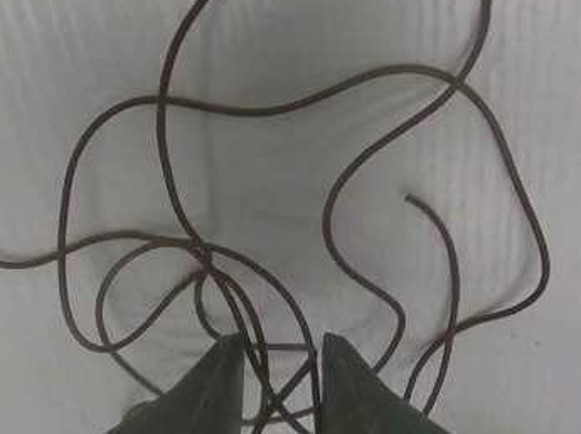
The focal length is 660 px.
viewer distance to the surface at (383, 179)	16 centimetres
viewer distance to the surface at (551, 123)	15 centimetres
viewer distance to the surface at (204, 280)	17 centimetres
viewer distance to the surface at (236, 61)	15 centimetres
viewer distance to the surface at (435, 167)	16 centimetres
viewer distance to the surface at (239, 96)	15 centimetres
